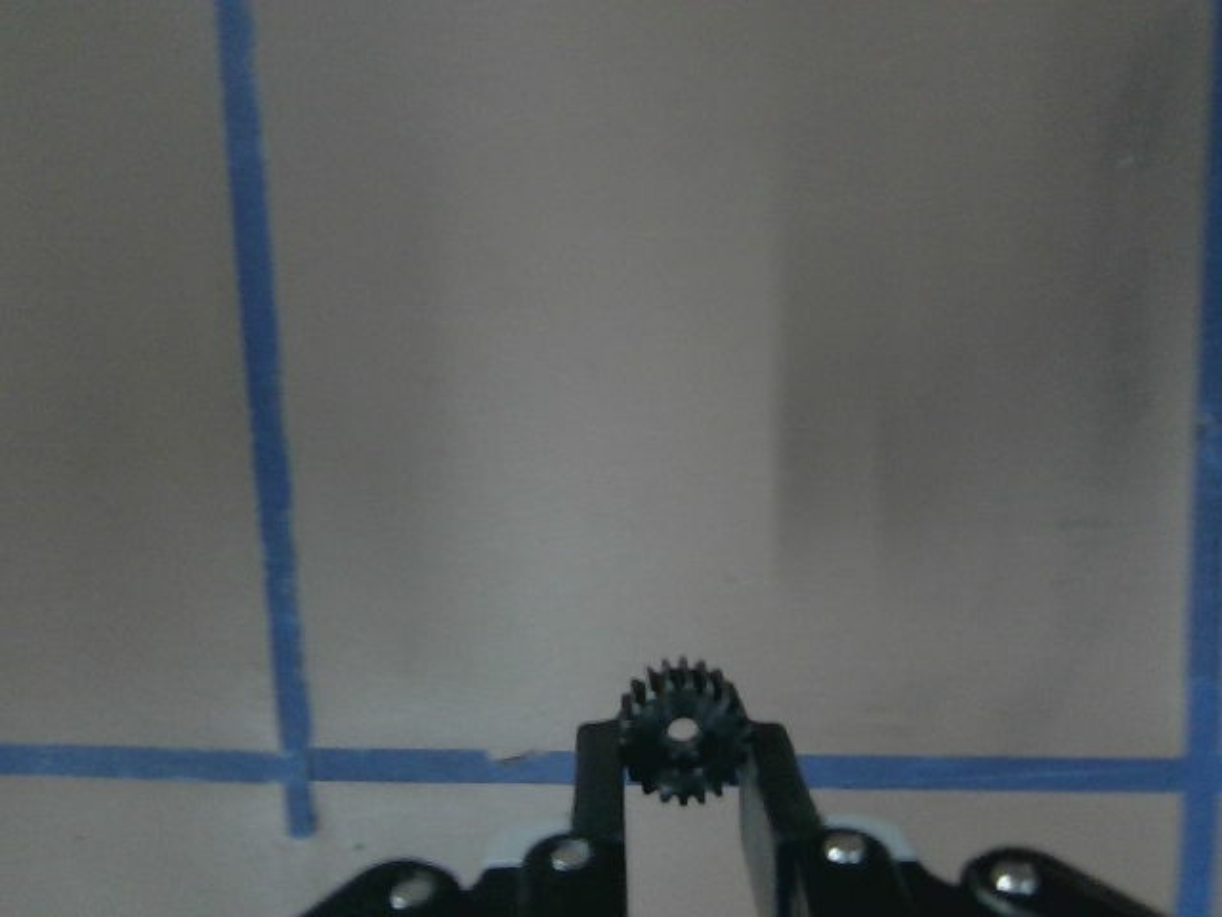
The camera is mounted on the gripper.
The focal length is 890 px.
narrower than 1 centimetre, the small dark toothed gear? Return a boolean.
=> False
